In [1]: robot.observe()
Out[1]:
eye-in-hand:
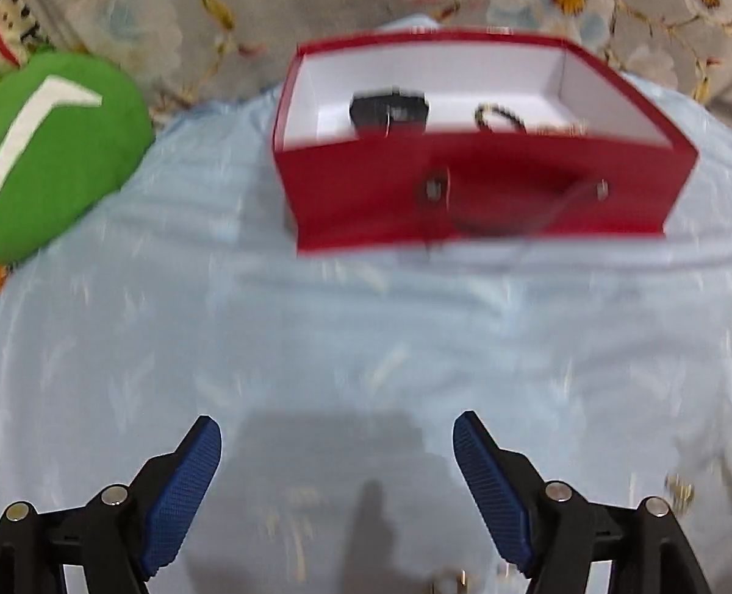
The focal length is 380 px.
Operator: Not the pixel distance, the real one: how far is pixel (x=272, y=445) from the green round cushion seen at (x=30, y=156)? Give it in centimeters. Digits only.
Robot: 46.0
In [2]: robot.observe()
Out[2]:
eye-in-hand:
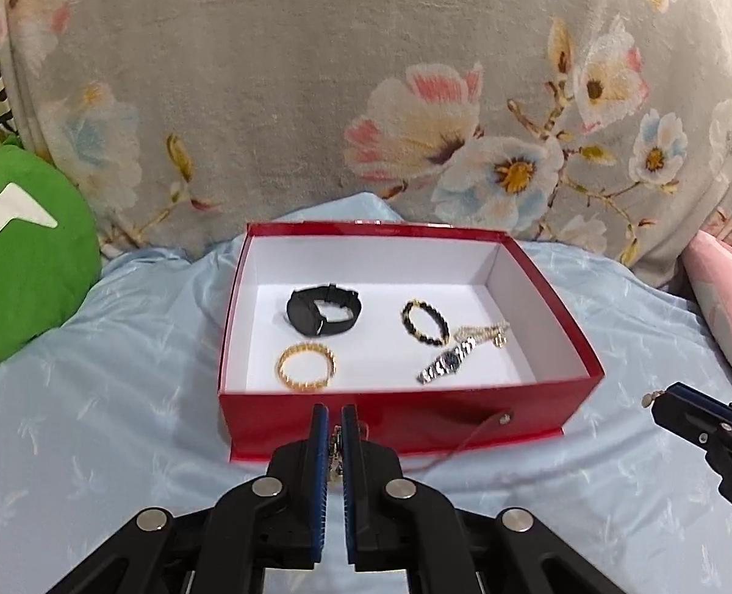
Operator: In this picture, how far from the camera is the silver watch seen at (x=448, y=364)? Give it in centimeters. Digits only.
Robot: 38.8
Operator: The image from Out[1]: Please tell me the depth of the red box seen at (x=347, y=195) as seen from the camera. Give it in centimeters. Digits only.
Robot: 23.5
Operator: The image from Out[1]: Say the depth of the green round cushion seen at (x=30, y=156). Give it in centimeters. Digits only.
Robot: 29.8
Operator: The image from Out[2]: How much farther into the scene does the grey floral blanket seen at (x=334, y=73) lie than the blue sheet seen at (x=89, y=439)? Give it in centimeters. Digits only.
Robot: 13.2
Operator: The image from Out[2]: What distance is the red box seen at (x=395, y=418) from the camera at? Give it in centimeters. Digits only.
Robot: 26.3
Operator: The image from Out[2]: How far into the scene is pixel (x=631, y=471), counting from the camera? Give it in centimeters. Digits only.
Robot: 29.1
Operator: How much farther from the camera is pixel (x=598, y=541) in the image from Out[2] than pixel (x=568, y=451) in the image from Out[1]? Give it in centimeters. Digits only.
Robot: 6.7
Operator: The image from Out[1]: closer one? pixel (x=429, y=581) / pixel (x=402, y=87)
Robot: pixel (x=429, y=581)
